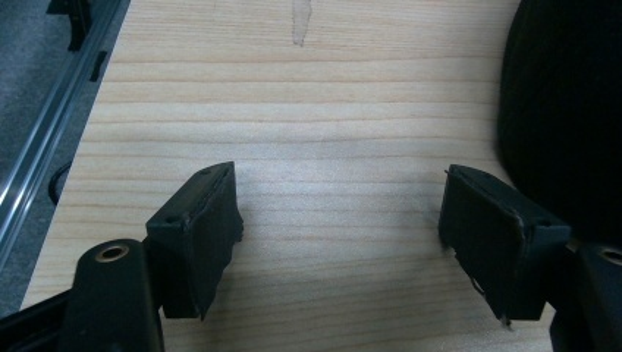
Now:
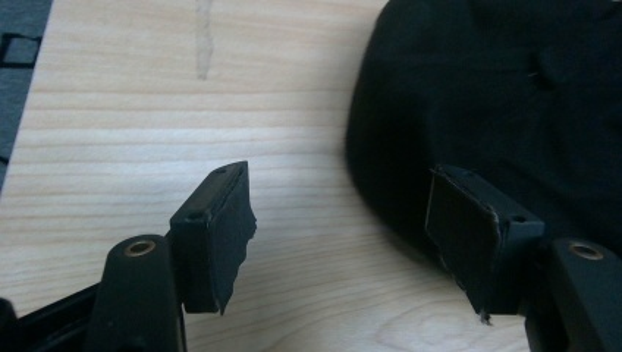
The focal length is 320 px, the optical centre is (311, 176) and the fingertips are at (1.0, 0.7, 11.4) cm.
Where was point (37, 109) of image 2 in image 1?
[114, 81]
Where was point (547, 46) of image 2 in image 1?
out of view
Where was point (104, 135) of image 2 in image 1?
[183, 110]
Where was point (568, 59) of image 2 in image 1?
out of view
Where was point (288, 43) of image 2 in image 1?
[405, 1]
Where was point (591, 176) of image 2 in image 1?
out of view
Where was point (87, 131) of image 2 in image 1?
[164, 105]
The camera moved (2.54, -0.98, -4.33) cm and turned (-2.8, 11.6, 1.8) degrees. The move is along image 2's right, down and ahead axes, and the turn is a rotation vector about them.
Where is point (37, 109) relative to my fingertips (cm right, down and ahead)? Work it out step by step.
Same point in image 1: (114, 81)
Lens distortion: small
With the camera's turn undone = (114, 81) rotated by (2.8, -11.6, -1.8) degrees = (1, 54)
Parallax in y = 54 - 109 = -55 px
Pixels from centre = 54 - 176 = -122 px
Depth = (focal length * move down - pixels from centre * move ahead) / parallax = (320 * (-0.98) - (-122) * (-4.33)) / (-55) = (-313.6 - 528.26) / (-55) = -841.86 / (-55) = 15.3 cm
Right of the camera ~ -13.3 cm
Down from the camera ~ -3.3 cm
From the fingertips = (right, down, depth) - fingertips = (-13.3, -3.3, 15.3) - (1.0, 0.7, 11.4) = (-14.3, -4.0, 3.9) cm
If I closed now, would that point be between the fingertips? no
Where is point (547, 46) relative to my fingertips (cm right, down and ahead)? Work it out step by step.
Same point in image 1: out of view, so can't triangulate
Depth by eye ~ 20.0 cm
Right of the camera ~ 15.0 cm
Down from the camera ~ -8.3 cm
From the fingertips = (right, down, depth) - fingertips = (15.0, -8.3, 20.0) - (1.0, 0.7, 11.4) = (14.0, -9.0, 8.6) cm
If I closed now, would that point be between the fingertips? no
